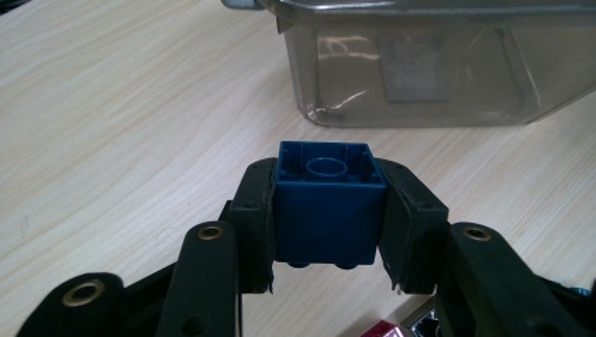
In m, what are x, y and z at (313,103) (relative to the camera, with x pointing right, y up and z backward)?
(0.011, 0.044, -0.208)

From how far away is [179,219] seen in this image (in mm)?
219

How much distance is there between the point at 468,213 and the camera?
0.216m

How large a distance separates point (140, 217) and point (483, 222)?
24.5 centimetres

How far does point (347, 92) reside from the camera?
0.624ft

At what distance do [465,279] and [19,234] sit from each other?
28.3 centimetres

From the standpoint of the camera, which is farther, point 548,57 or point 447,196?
point 447,196

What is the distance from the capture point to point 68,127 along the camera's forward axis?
0.250 metres

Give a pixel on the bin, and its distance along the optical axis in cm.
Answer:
(421,64), 16.2 cm

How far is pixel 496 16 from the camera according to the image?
11.6 centimetres

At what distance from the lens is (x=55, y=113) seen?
0.256m

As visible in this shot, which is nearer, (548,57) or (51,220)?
(548,57)

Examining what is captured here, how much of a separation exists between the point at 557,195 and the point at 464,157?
0.069m

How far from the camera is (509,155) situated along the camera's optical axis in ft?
0.761

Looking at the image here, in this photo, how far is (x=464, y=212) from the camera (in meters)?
0.216

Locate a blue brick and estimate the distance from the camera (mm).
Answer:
(326,212), 92 mm

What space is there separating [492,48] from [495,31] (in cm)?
1.5

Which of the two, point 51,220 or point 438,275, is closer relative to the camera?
point 438,275

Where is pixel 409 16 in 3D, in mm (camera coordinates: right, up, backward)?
(43, 59, -118)
